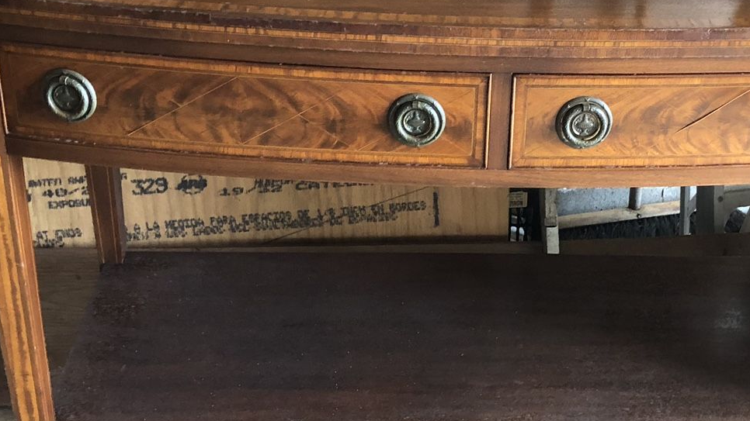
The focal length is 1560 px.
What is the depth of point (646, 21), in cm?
142.7
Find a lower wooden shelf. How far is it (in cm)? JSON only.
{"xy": [456, 357], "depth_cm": 182.4}
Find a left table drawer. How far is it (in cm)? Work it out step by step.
Location: (244, 107)
Edges: (1, 89), (485, 125)
Apparent size = √((485 - 1)² + (125 - 89)²) = 485 px
Physical size ≈ 45.6 cm
Distance = focal length × physical size / apparent size = 1560 × 45.6 / 485 = 146.7 cm
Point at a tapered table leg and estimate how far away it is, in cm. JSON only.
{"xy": [16, 314], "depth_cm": 159.3}
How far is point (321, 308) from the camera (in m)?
1.909
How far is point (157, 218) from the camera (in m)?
2.149
